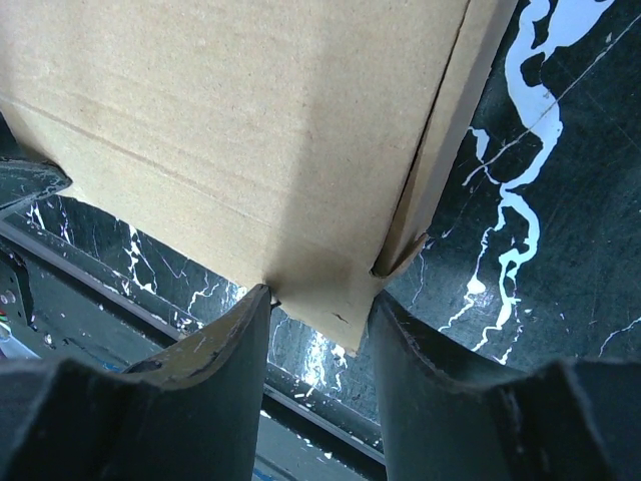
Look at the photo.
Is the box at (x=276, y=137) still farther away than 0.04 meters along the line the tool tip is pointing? No.
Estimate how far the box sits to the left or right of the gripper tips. 0.012 meters to the left.
